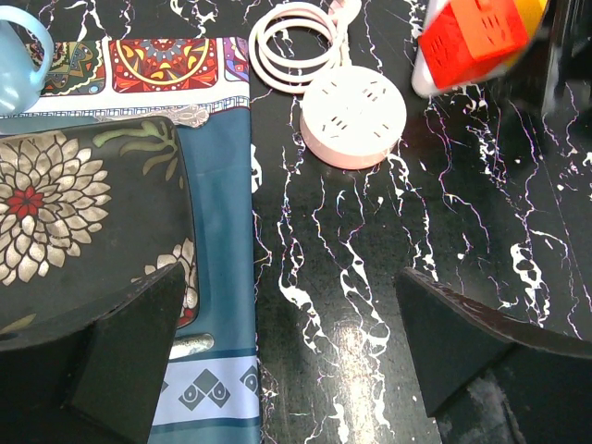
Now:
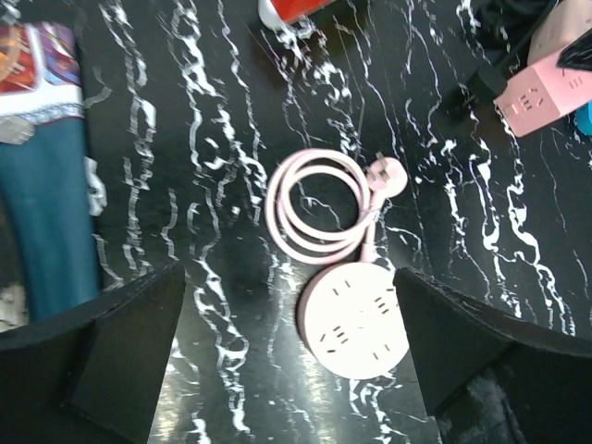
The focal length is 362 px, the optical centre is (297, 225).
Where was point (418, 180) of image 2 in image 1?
[559, 187]
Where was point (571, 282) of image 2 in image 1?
out of view
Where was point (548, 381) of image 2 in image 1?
on the gripper
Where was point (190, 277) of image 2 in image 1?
[336, 259]
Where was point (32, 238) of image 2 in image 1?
[199, 206]
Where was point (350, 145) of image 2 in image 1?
[488, 149]
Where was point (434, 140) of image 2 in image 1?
[573, 150]
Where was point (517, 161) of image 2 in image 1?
out of view
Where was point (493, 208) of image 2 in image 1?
out of view
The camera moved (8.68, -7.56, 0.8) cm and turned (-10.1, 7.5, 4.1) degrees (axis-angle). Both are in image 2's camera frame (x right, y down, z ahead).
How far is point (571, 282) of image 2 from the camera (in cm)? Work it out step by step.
Same point in image 1: out of view, so can't triangulate
Estimated depth ~ 39.0 cm
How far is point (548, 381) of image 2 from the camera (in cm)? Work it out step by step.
Same point in image 1: it moves with the camera, so can't triangulate
Estimated depth ~ 6.3 cm
